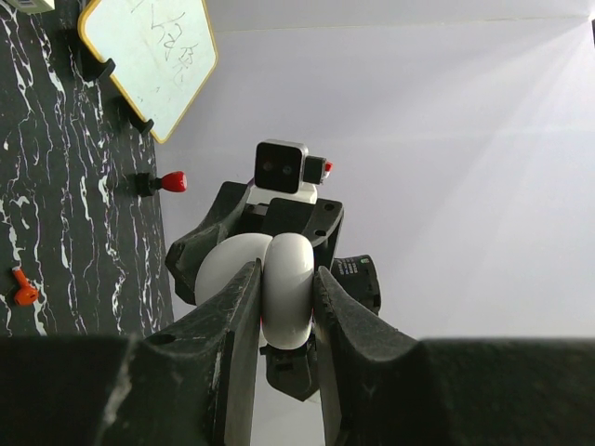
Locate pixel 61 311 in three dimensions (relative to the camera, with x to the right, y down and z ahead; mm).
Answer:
(-229, 86, 361)

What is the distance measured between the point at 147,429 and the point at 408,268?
2.585ft

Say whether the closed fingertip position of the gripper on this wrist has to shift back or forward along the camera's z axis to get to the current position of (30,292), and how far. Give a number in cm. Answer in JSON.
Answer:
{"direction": "forward", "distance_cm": 15.5}

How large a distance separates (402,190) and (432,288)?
0.222 m

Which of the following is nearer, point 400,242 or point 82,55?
point 82,55

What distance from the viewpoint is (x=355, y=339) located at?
7.6 cm

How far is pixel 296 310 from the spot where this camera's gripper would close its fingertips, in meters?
0.020

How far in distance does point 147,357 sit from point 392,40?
0.868 metres

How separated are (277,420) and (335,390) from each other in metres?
0.828

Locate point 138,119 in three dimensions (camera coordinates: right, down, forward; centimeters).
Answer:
(-24.4, -17.0, 58.0)

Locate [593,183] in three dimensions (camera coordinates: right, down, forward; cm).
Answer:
(66.4, -9.2, 78.9)

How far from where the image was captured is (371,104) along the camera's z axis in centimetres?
77.0

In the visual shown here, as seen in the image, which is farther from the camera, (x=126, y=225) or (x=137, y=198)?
(x=137, y=198)

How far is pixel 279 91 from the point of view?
76.3 cm

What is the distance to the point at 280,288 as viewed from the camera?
0.437ft

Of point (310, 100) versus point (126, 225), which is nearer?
point (126, 225)

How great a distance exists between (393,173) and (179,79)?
459mm

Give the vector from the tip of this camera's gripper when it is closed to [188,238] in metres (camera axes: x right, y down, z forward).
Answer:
(-0.055, -0.012, 0.053)

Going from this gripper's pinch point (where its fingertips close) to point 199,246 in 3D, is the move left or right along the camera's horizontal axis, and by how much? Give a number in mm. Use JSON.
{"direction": "left", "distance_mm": 51}

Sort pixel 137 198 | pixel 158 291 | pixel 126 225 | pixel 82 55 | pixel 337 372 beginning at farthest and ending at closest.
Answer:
pixel 158 291
pixel 137 198
pixel 126 225
pixel 82 55
pixel 337 372

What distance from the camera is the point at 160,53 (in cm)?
54.1

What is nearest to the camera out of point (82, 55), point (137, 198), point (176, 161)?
point (82, 55)

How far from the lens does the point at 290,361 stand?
1.141 feet

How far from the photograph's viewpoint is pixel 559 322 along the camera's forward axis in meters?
0.795

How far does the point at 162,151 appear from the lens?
74.6 cm

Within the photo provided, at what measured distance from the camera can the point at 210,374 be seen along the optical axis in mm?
58
